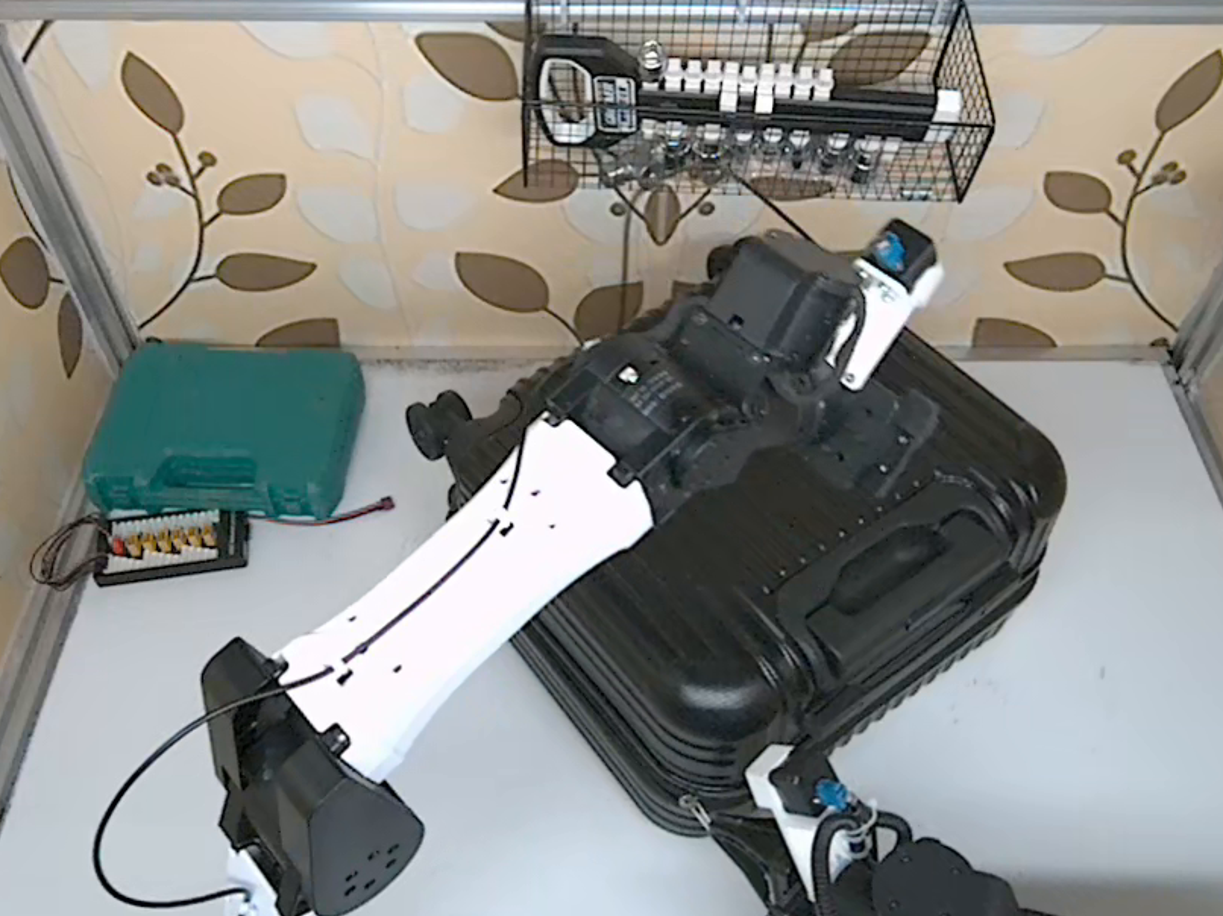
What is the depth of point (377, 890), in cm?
54.3
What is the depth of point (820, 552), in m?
0.813
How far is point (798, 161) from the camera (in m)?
0.915
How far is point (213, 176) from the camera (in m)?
1.104
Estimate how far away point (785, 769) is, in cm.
68.6
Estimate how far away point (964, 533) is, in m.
0.836
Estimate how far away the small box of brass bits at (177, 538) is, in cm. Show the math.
Real size ~ 13.8 cm
Endpoints: (103, 550), (251, 527)
Size in pixels = sqrt((251 - 103)**2 + (550 - 527)**2) = 150 px
Focal length ~ 1120 px
Depth = focal length * real size / size in pixels = 1120 * 13.8 / 150 = 103.0 cm
